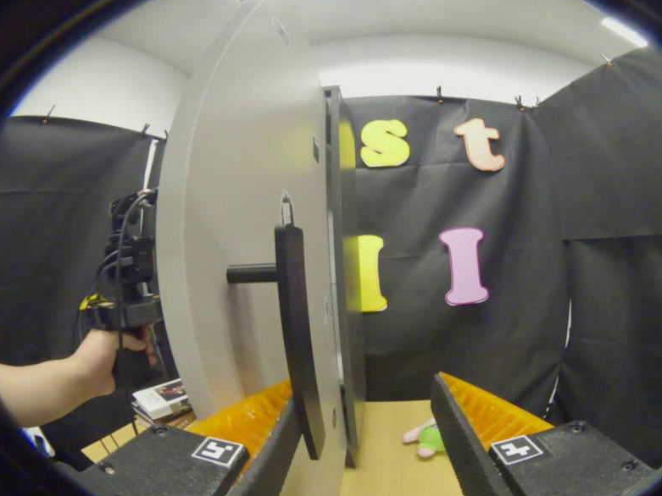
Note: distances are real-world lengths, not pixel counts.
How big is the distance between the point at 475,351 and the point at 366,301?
1.198 feet

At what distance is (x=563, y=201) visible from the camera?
1.956 ft

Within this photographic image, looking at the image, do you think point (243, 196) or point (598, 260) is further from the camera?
point (598, 260)

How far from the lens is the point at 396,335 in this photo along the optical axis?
2.365 ft

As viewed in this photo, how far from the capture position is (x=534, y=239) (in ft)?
2.084

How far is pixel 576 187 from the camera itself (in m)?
0.528

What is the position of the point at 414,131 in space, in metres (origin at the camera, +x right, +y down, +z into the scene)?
(0.253, -0.437, 0.781)

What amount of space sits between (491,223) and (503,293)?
0.231m

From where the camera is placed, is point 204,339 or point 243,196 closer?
point 204,339

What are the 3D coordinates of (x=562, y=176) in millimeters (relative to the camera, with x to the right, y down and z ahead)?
(695, -283, 586)

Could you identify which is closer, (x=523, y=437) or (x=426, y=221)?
(x=523, y=437)

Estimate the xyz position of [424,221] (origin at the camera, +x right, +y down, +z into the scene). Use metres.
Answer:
(0.262, -0.090, 0.740)

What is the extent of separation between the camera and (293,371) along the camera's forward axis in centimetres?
10.7

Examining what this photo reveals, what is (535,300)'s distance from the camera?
0.612 metres

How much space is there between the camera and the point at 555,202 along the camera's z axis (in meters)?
0.623

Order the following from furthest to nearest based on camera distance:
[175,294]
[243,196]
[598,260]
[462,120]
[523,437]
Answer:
[462,120] → [598,260] → [243,196] → [175,294] → [523,437]

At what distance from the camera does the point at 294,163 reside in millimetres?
237

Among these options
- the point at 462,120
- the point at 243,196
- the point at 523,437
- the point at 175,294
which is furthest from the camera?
the point at 462,120

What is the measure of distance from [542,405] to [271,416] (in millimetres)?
971

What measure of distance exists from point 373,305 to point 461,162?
56.5 centimetres

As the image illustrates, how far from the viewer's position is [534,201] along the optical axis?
64.7 cm

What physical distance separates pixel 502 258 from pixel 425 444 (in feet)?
1.929

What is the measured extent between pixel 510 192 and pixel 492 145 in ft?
0.633
